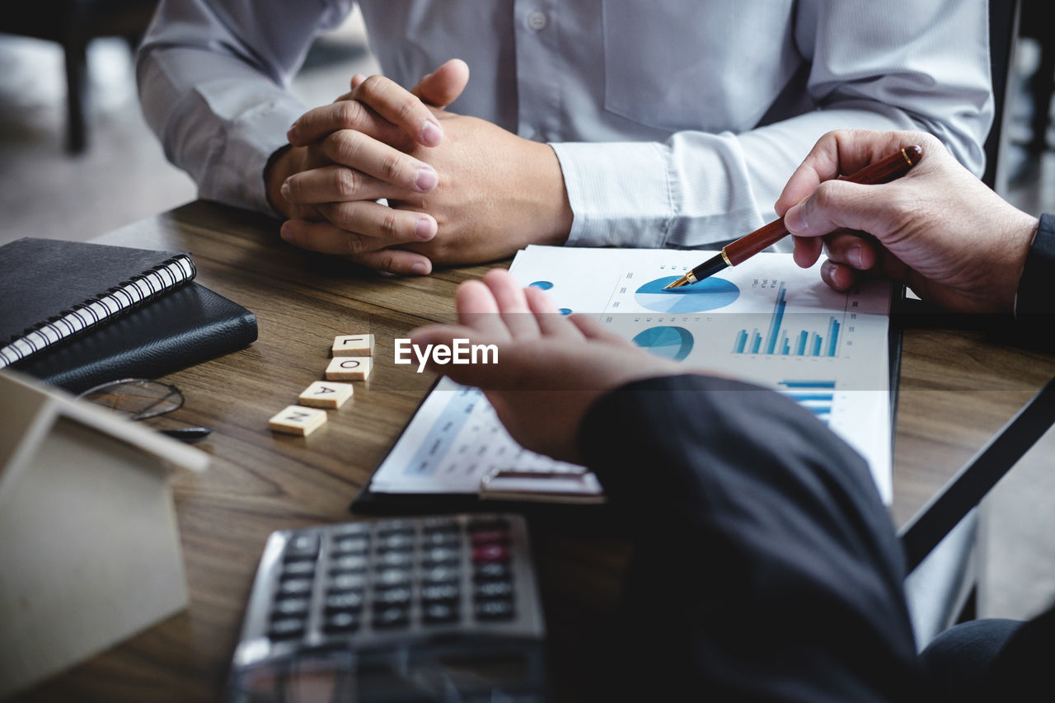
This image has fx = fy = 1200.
Input: Judging by depth only, is the black notebook cover located at <147, 340> nearer to the viewer than the dark suit sleeve located at <750, 545>?
A: No B: Yes
Output: A
Input: How far from the camera would you say the printed chart document located at <686, 330> is?
A: 34.6 centimeters B: 62.2 centimeters
Output: B
Input: how far away is the black calculator located at <392, 612> from the camera in this shot
A: 44.3 centimeters B: 65.6 centimeters
Output: A
Input: So which is further, pixel <640, 118> or pixel <494, 369>?
A: pixel <640, 118> B: pixel <494, 369>
Output: A
Input: The clipboard located at <494, 489> — depth?
A: 111.1 centimeters B: 51.1 centimeters
Output: B
Input: How far does pixel <856, 528> lie from the point of view of this shot?
A: 46.0 centimeters B: 97.1 centimeters
Output: A
